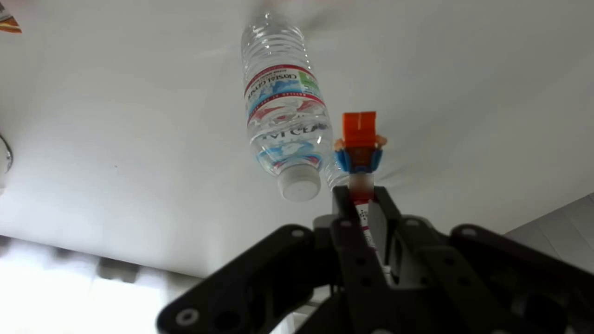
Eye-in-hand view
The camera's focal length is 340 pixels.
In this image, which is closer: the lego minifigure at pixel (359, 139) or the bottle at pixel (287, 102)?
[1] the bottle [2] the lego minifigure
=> [2]
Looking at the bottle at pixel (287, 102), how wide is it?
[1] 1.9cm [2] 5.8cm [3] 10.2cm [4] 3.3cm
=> [2]
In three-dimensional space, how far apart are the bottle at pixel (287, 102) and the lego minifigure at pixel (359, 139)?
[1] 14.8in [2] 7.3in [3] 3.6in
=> [3]
